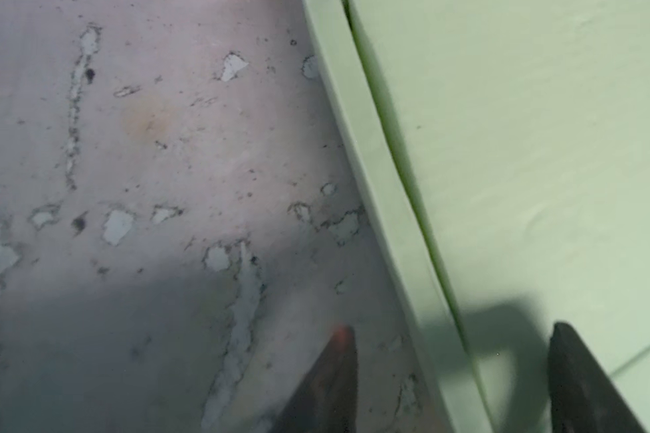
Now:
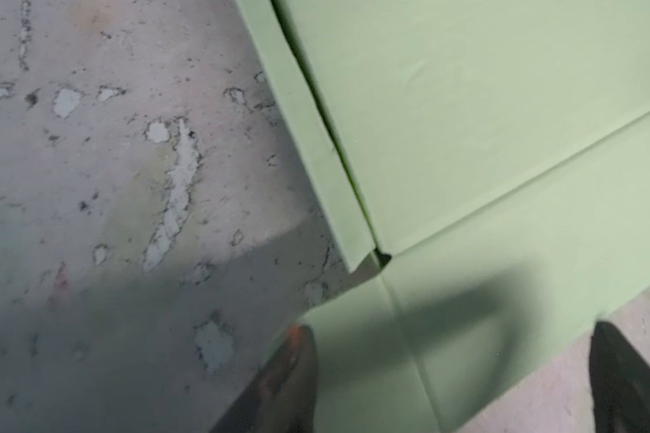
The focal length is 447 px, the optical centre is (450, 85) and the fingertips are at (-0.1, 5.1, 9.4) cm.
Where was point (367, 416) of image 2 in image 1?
out of view
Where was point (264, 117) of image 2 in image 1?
[332, 237]
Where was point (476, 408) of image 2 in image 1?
out of view
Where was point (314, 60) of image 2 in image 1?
[429, 201]
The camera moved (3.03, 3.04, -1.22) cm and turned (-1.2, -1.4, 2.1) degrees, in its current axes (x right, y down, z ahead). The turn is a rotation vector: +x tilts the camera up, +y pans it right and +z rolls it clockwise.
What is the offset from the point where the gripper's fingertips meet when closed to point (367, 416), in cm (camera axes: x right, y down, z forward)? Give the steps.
Same point in image 1: out of view, so can't triangulate
Depth by eye ~ 9.9 cm
Right of the camera ~ -1.8 cm
Down from the camera ~ 6.8 cm
Offset = (right, down, depth) - fingertips = (-1.8, 6.8, 9.9) - (-0.1, 5.1, 9.4) = (-1.7, 1.7, 0.5) cm
Is that point where the fingertips would close? maybe
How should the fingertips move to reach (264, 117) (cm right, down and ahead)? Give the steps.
Same point in image 1: (332, 237)
Lens distortion: small
Without the rotation = (332, 237) rotated by (1.2, 1.4, -2.1) degrees = (350, 230)
Parallax in y = 230 - 117 = 113 px
Pixels from centre = 230 - 85 = 145 px
Depth = (focal length * move down - pixels from centre * move ahead) / parallax = (447 * 3.04 - 145 * (-1.22)) / 113 = (1358.88 - (-176.9)) / 113 = 1535.78 / 113 = 13.6 cm
Right of the camera = (x - centre x) * depth / focal length = (264 - 450) * 13.6 / 447 = -5.7 cm
Down from the camera = (y - centre y) * depth / focal length = (117 - 85) * 13.6 / 447 = 1.0 cm
Offset = (right, down, depth) - fingertips = (-5.7, 1.0, 13.6) - (-0.1, 5.1, 9.4) = (-5.6, -4.1, 4.2) cm
Is that point where the fingertips would close? no
